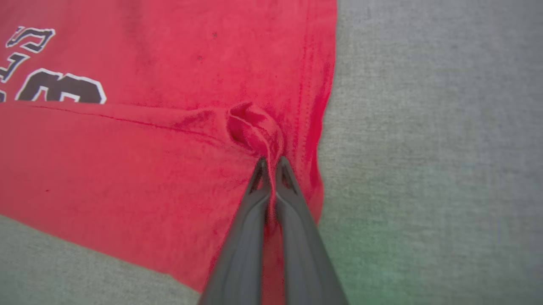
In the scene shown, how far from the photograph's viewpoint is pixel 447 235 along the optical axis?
8.6cm

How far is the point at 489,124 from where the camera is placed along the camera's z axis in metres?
0.095

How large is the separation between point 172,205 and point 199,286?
0.041m

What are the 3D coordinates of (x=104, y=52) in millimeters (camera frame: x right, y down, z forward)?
(-114, -66, 138)

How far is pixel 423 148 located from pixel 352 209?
0.044m

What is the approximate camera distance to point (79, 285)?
0.348ft

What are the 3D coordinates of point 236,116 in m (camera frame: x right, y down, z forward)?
(-0.017, -0.016, 0.105)

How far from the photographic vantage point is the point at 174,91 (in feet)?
0.400

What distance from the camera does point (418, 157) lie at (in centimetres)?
9.5

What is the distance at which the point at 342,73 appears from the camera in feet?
0.367

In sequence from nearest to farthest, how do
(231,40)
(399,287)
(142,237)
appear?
(399,287) → (142,237) → (231,40)

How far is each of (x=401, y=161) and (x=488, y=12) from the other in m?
0.113

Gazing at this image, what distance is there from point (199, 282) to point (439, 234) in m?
0.110

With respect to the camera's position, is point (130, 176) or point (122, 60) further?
point (122, 60)

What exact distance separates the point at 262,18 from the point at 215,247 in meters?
0.132

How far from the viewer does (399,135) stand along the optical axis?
3.89 inches

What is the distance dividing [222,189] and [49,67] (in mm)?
165

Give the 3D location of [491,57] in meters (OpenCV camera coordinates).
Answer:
(0.119, -0.049, 0.105)

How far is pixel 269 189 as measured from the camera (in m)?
0.083

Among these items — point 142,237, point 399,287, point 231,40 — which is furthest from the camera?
point 231,40

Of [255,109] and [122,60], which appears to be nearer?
[255,109]

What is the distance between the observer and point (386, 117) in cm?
10.2
